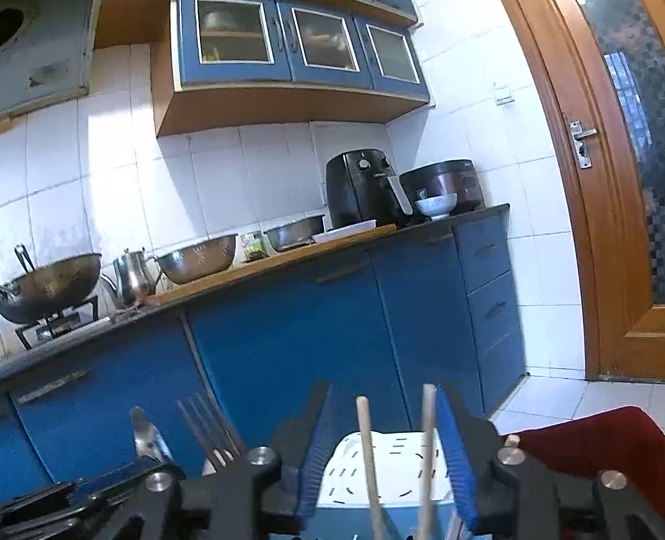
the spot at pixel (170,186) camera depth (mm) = 1070
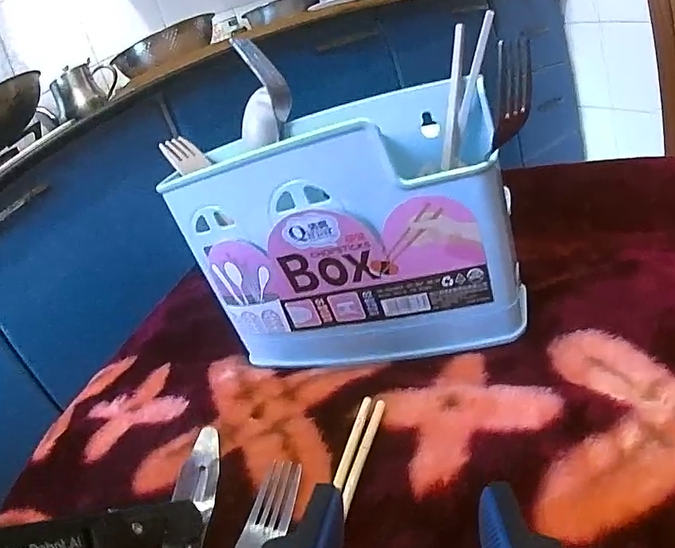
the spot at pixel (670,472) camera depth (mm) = 146
